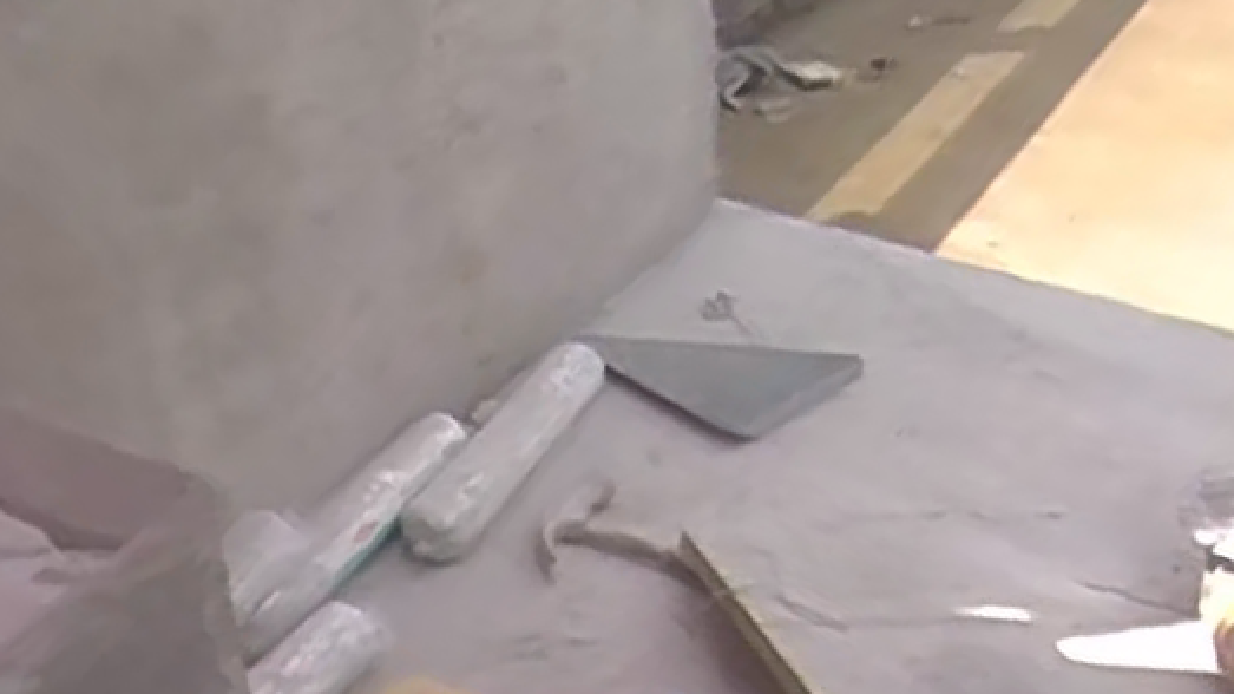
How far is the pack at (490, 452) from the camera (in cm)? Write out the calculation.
Edges: (594, 352), (412, 556)
True size ≈ 20.8 cm
Size in pixels = sqrt((594 - 412)^2 + (556 - 352)^2) = 273 px
Focal length ≈ 1640 px
Distance from the camera = focal length * true size / size in pixels = 1640 * 20.8 / 273 = 125.0 cm
